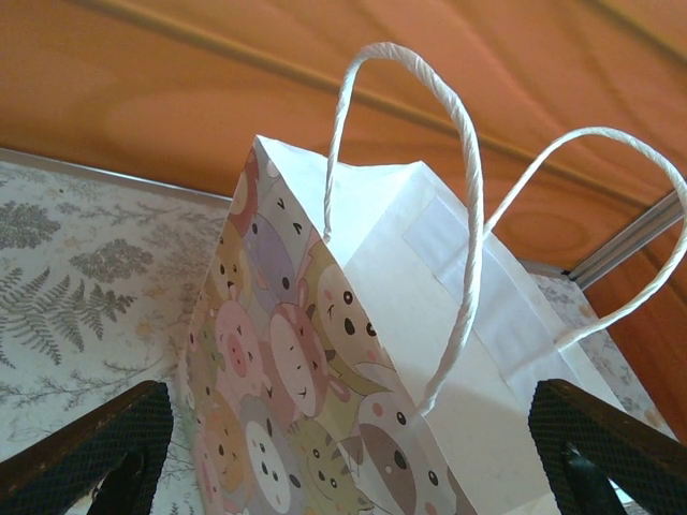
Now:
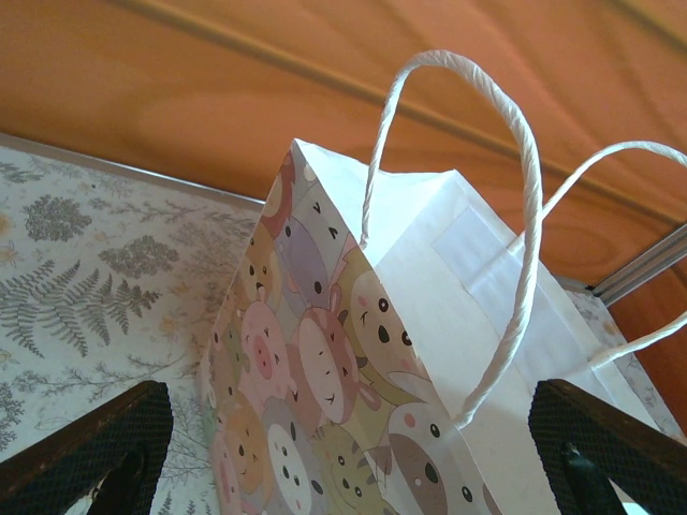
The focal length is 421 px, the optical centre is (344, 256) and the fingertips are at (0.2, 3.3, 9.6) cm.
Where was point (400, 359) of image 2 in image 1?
[366, 350]
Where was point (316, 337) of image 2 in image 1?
[286, 332]
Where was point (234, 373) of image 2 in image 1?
[211, 373]
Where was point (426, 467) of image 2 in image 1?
[395, 454]
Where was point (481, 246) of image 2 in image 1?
[450, 235]
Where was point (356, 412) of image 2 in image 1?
[328, 405]
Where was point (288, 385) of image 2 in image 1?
[262, 382]
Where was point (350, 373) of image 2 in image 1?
[320, 367]
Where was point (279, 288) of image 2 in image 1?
[249, 285]
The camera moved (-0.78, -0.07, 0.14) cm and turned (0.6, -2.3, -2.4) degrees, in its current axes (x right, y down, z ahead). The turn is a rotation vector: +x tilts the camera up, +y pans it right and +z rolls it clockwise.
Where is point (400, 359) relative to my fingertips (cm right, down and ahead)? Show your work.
In image 1: (366, 350)
Lens distortion: small
Corrected for the turn = (366, 350) rotated by (-0.6, 2.3, 2.4) degrees = (379, 356)
Shift in x = 379 − 400 = -21 px
Pixels from centre = 379 − 344 = 35 px
Depth = (focal length × move right − pixels from centre × move ahead) / shift = (421 × (-0.78) − 35 × 0.14) / (-21) = (-328.38 − 4.9) / (-21) = -333.28 / (-21) = 15.9 cm
Right of the camera = (x − centre x) × depth / focal length = (400 − 344) × 15.9 / 421 = 2.1 cm
Down from the camera = (y − centre y) × depth / focal length = (359 − 256) × 15.9 / 421 = 3.9 cm
From the fingertips = (right, down, depth) − fingertips = (2.1, 3.9, 15.9) − (0.2, 3.3, 9.6) = (1.9, 0.6, 6.3) cm
Between the fingers? no
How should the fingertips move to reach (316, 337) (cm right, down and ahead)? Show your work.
In image 1: (286, 332)
Lens distortion: small
Corrected for the turn = (286, 332) rotated by (-0.6, 2.3, 2.4) degrees = (300, 334)
Shift in x = 300 − 316 = -16 px
Pixels from centre = 300 − 344 = -44 px
Depth = (focal length × move right − pixels from centre × move ahead) / shift = (421 × (-0.78) − (-44) × 0.14) / (-16) = (-328.38 − (-6.16)) / (-16) = -322.22 / (-16) = 20.1 cm
Right of the camera = (x − centre x) × depth / focal length = (316 − 344) × 20.1 / 421 = -1.3 cm
Down from the camera = (y − centre y) × depth / focal length = (337 − 256) × 20.1 / 421 = 3.9 cm
From the fingertips = (right, down, depth) − fingertips = (-1.3, 3.9, 20.1) − (0.2, 3.3, 9.6) = (-1.5, 0.6, 10.5) cm
Between the fingers? no
